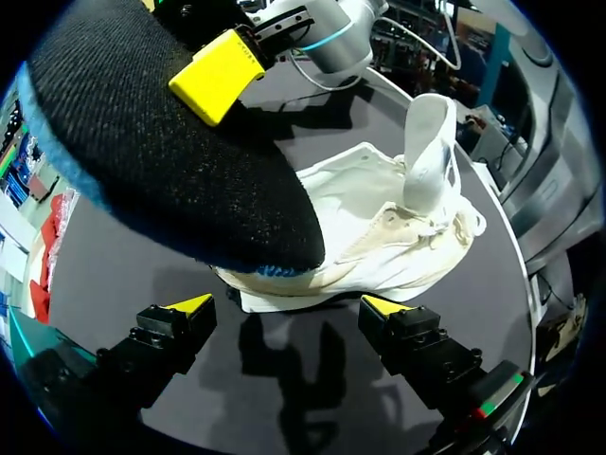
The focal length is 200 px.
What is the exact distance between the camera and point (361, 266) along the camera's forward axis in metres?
0.116

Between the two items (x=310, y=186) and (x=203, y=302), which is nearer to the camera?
(x=203, y=302)

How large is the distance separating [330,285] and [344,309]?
7.6cm

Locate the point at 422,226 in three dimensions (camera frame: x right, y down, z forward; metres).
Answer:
(0.084, 0.000, 0.112)

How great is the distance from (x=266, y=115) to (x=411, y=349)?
43.0 centimetres

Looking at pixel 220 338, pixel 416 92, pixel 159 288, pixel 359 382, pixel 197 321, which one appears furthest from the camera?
pixel 416 92

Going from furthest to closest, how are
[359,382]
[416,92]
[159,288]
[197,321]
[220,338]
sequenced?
[416,92] > [159,288] > [220,338] > [359,382] > [197,321]

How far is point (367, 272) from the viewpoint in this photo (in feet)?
0.397

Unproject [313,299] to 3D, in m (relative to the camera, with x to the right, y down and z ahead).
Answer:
(0.016, 0.064, 0.166)

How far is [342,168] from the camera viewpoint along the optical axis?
13.6 centimetres

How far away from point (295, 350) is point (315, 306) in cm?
4.7

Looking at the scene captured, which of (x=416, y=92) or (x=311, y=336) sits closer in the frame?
(x=311, y=336)

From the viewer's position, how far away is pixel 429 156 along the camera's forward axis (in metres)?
0.072

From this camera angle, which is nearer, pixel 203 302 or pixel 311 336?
pixel 203 302

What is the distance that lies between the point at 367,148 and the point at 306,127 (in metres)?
0.256

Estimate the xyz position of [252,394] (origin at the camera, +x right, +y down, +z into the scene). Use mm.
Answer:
(-40, 160, 136)

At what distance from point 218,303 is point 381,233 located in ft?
0.551

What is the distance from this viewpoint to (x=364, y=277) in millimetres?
123

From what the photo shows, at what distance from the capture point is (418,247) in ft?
0.437

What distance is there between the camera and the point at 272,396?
135 millimetres

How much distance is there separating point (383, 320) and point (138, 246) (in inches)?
11.80

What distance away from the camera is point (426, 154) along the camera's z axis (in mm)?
72

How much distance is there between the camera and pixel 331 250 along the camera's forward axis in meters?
0.116
